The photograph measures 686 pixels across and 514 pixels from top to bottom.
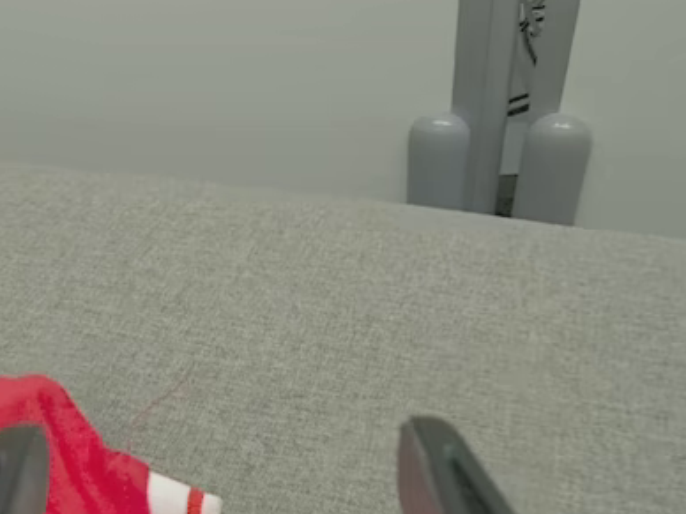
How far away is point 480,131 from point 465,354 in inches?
13.57

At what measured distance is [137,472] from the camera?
192 millimetres

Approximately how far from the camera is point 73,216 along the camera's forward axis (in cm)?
31.9

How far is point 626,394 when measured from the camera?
24.6cm

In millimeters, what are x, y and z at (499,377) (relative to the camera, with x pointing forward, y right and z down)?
(250, 43, 34)

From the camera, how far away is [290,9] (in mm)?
541

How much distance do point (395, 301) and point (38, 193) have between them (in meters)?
0.155

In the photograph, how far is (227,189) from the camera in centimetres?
34.1

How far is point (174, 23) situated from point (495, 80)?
0.206 meters

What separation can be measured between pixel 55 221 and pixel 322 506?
163 millimetres

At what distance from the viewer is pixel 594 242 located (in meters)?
0.311

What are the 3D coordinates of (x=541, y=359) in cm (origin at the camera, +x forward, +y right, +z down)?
(25.6, 5.5, 2.9)

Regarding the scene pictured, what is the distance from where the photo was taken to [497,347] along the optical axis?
26.0 cm

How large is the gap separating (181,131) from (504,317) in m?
0.399

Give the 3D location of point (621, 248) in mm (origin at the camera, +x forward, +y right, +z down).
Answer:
(307, 91, -2)

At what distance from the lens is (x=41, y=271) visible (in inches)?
11.23

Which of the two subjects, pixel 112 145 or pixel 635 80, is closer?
pixel 635 80

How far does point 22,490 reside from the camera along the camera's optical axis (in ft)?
0.294

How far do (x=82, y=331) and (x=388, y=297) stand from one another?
9.6 centimetres

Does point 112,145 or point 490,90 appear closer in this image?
point 490,90
